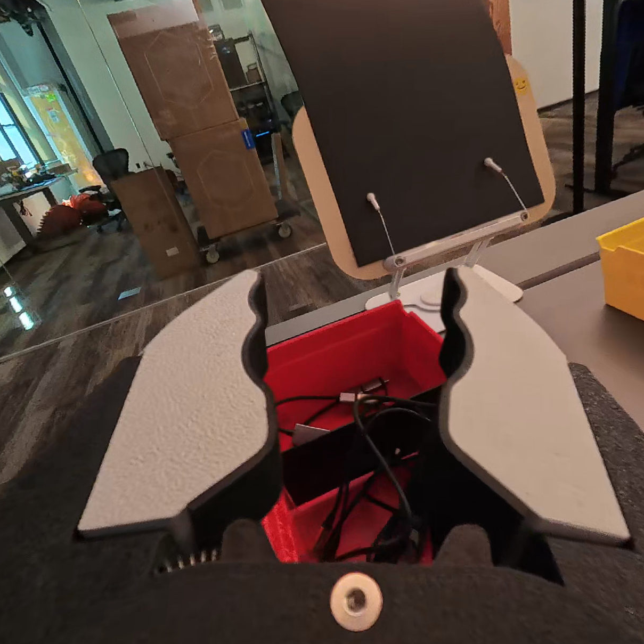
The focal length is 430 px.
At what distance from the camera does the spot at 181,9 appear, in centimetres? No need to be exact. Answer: 260 centimetres
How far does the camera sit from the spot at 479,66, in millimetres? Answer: 548 millimetres
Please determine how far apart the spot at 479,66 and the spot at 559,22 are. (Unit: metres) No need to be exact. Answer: 5.71 metres
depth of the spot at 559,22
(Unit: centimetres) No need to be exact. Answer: 456 centimetres
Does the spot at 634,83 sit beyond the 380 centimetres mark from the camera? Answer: No
